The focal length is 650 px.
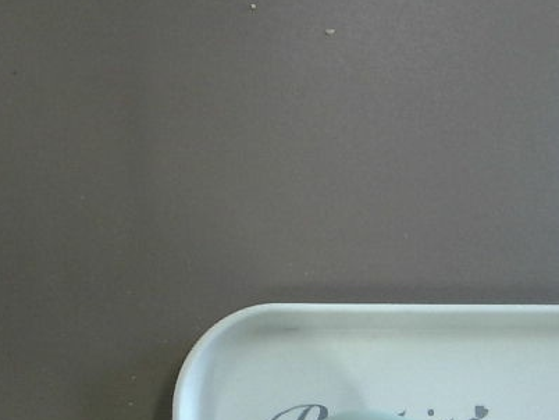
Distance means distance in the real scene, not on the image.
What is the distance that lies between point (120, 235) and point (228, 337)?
0.052m

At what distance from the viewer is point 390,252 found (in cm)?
24.7

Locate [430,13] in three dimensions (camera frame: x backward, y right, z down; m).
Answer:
(-0.268, 0.060, -0.079)

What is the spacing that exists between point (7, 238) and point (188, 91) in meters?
0.084

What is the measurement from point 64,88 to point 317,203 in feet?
0.332

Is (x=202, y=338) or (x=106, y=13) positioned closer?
(x=202, y=338)

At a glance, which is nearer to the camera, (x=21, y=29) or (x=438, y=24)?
(x=21, y=29)

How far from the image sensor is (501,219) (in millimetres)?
260

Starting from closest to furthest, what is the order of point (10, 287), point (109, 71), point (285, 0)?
point (10, 287)
point (109, 71)
point (285, 0)

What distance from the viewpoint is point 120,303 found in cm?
22.1

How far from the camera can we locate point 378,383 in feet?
0.773

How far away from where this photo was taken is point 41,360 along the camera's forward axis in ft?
0.697

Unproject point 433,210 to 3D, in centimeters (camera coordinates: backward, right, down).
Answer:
(-25.4, 5.9, 0.0)

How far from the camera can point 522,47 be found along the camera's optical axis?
0.275 metres

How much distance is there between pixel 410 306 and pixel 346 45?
10.3 centimetres

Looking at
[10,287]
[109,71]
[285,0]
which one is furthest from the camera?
[285,0]

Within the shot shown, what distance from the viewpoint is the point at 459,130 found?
262 mm

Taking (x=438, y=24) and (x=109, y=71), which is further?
(x=438, y=24)

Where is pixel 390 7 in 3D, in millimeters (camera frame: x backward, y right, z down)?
(-264, 43, -80)

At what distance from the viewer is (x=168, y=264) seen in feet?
0.747

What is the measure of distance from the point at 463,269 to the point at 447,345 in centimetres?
3.0

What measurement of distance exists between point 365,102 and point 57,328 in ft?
0.465

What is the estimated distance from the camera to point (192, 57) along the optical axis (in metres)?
0.243
